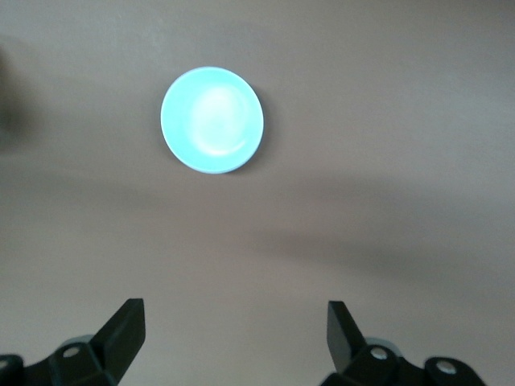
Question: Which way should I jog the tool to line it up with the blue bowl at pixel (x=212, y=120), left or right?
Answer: Left, that's it.

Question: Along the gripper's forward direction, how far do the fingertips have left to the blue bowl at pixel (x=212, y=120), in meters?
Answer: Roughly 0.251 m ahead of the tips.

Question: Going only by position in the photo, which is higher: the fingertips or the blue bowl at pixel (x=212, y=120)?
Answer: In the photo, the blue bowl at pixel (x=212, y=120) appears higher than the fingertips.

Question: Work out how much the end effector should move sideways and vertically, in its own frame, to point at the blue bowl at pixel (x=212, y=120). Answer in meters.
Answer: Move the gripper 0.048 m left and 0.126 m up.

